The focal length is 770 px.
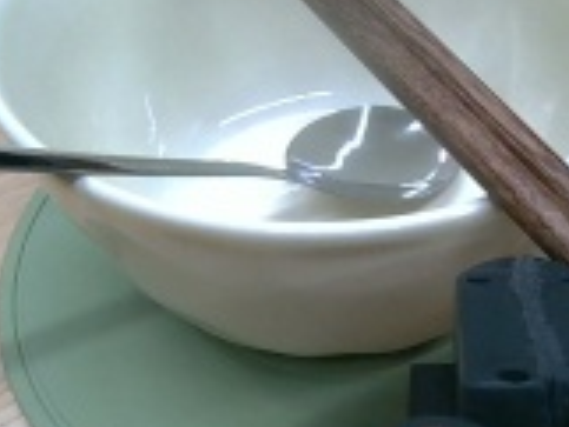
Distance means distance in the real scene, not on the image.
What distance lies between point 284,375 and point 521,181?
110mm

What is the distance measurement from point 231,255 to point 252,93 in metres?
0.128

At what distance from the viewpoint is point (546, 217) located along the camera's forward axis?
0.369 feet

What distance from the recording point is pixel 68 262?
0.247 meters

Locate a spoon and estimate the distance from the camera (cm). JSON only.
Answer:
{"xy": [372, 153], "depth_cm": 25.4}

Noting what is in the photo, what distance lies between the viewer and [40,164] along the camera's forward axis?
0.157 metres

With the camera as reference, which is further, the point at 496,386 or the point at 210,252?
the point at 210,252

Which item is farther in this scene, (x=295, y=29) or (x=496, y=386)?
(x=295, y=29)

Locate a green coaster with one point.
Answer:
[153, 404]

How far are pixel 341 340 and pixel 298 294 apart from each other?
2.9 centimetres

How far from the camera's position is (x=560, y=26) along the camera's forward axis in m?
0.216

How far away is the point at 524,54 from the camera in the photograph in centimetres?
23.0

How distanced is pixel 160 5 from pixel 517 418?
198 millimetres

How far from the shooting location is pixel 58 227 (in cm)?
25.9

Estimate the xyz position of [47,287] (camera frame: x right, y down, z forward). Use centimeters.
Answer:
(-6.7, 2.2, 24.1)

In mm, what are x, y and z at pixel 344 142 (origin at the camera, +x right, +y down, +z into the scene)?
(20, -23, 257)

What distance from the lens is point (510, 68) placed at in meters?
0.234

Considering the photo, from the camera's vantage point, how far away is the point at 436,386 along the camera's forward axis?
0.092 m

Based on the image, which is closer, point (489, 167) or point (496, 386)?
point (496, 386)
